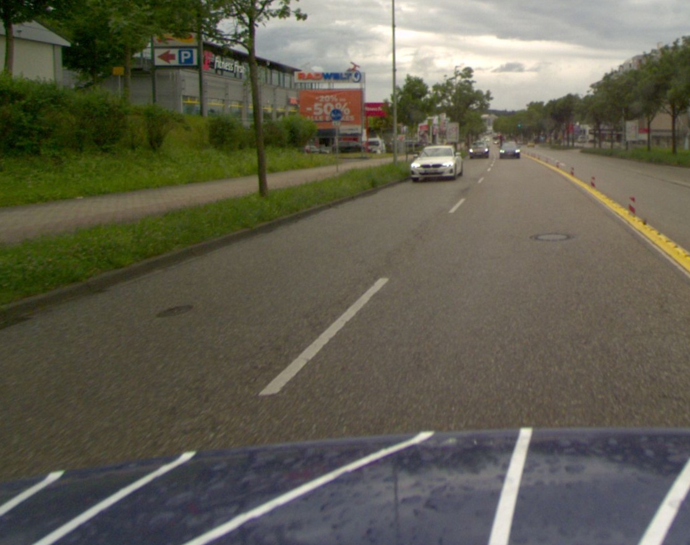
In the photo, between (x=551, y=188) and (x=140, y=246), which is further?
(x=551, y=188)

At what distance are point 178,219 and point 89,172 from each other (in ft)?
33.3

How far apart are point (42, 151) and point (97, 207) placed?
622 cm

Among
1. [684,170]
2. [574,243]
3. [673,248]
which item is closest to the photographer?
[673,248]

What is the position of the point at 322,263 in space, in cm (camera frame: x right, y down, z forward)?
(-23, -15, 876)

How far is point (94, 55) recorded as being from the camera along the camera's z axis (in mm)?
37876

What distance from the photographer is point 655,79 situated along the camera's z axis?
108 ft

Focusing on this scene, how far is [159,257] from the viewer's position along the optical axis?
30.9ft

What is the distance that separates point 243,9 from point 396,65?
48.0ft

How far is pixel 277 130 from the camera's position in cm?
3371

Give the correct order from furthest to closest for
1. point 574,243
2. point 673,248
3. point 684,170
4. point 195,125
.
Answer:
point 195,125
point 684,170
point 574,243
point 673,248

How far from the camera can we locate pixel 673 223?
31.0 ft

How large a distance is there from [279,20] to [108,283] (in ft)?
23.6

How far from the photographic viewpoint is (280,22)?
12670mm

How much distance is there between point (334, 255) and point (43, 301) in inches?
135

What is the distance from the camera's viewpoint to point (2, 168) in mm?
18972

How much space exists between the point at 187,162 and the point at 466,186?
41.2 feet

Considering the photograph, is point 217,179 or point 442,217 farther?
point 217,179

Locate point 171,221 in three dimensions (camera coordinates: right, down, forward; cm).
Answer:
(-294, -103, 1191)

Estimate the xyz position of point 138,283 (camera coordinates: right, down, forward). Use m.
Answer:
(-2.42, 0.05, 8.55)

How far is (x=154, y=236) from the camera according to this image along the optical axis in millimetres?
10331

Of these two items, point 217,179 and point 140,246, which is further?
point 217,179

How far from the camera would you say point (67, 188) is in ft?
58.0
